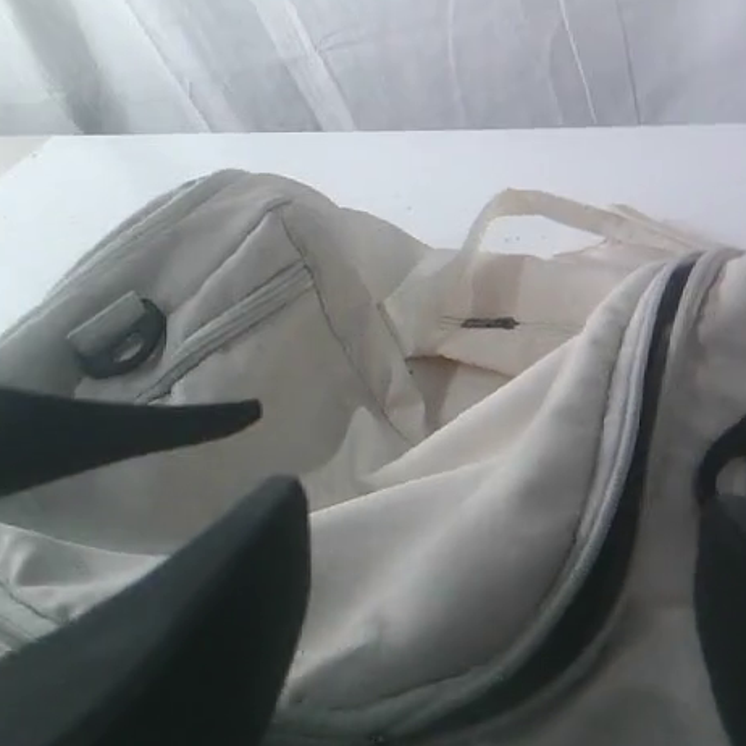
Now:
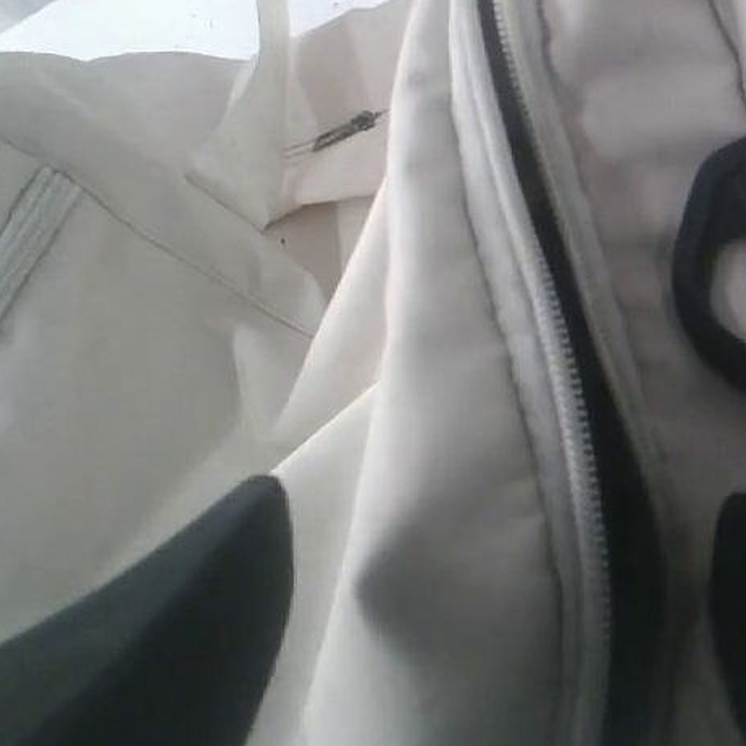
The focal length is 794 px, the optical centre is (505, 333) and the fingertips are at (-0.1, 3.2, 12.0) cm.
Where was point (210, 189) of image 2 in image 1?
[387, 320]
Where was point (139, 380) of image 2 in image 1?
[284, 415]
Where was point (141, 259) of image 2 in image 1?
[322, 341]
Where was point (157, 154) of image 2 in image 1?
[363, 283]
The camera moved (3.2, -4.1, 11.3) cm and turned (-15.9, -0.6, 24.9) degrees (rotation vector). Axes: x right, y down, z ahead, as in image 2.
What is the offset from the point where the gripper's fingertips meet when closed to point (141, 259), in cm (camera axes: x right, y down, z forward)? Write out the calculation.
In image 1: (322, 341)
Lens distortion: small
Without the rotation = (322, 341) rotated by (15.9, 0.6, -24.9) degrees = (299, 201)
Parallax in x = 299 - 141 = 158 px
Pixels from centre = 299 - 505 = -206 px
Depth = (focal length * move right - pixels from centre * move ahead) / parallax = (794 * 3.2 - (-206) * 11.3) / 158 = (2540.8 - (-2327.8)) / 158 = 4868.6 / 158 = 30.8 cm
Right of the camera = (x - centre x) * depth / focal length = (141 - 505) * 30.8 / 794 = -14.1 cm
Down from the camera = (y - centre y) * depth / focal length = (259 - 333) * 30.8 / 794 = -2.9 cm
Offset = (right, down, depth) - fingertips = (-14.1, -2.9, 30.8) - (-0.1, 3.2, 12.0) = (-14.0, -6.1, 18.8) cm
If I closed now, would that point be between the fingertips? no
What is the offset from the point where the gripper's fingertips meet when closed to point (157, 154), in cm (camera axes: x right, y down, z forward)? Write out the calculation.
In image 1: (363, 283)
Lens distortion: small
Without the rotation = (363, 283) rotated by (15.9, 0.6, -24.9) degrees = (308, 127)
Parallax in x = 308 - 157 = 151 px
Pixels from centre = 308 - 505 = -197 px
Depth = (focal length * move right - pixels from centre * move ahead) / parallax = (794 * 3.2 - (-197) * 11.3) / 151 = (2540.8 - (-2226.1)) / 151 = 4766.9 / 151 = 31.6 cm
Right of the camera: about -13.7 cm
Down from the camera: about -7.1 cm
Offset = (right, down, depth) - fingertips = (-13.7, -7.1, 31.6) - (-0.1, 3.2, 12.0) = (-13.6, -10.3, 19.6) cm
If I closed now, would that point be between the fingertips? no
